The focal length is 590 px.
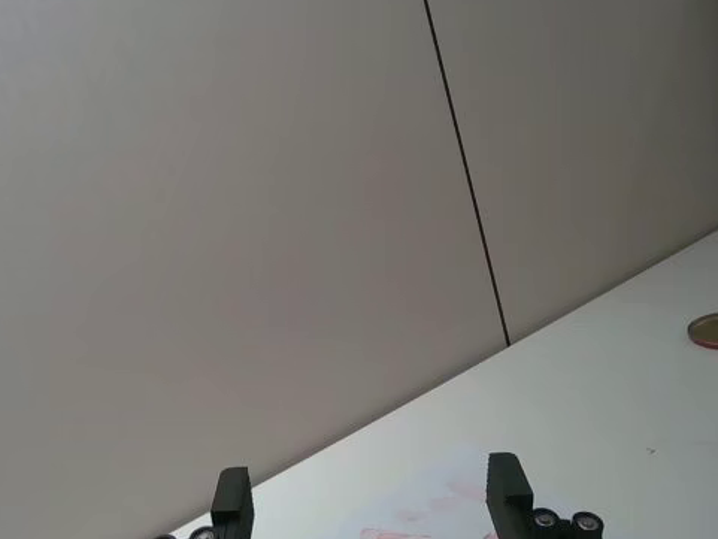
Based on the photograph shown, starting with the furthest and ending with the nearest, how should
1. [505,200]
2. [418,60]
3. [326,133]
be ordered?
[505,200] > [418,60] > [326,133]

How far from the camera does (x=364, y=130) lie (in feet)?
1.644

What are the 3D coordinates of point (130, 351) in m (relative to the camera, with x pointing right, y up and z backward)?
(-0.168, -0.060, -0.424)

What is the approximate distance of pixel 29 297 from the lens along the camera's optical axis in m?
0.388

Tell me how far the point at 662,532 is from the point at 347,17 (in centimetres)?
42.4

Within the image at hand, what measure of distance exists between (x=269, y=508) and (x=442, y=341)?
22.8 centimetres

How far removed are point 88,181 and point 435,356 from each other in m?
0.335

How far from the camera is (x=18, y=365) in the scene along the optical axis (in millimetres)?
388

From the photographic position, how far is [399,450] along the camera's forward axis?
17.71 inches

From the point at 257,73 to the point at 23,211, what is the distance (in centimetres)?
19.5

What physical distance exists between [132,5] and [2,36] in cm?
8.6

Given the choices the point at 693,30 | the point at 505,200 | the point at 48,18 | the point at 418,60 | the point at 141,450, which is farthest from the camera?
the point at 693,30

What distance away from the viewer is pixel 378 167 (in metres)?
0.510

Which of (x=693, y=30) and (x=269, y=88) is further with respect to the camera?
(x=693, y=30)

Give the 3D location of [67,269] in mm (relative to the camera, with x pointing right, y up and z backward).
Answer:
(-201, 0, -398)

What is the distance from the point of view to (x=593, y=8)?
613 mm

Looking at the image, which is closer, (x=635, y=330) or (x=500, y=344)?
(x=635, y=330)

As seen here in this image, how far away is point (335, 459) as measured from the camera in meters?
0.457

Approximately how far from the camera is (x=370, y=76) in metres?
0.499

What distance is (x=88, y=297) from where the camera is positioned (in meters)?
0.407

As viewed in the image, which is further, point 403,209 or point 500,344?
point 500,344

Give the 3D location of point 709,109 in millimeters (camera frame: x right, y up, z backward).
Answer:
(422, 192, -722)

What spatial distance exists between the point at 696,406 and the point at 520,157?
0.911 ft
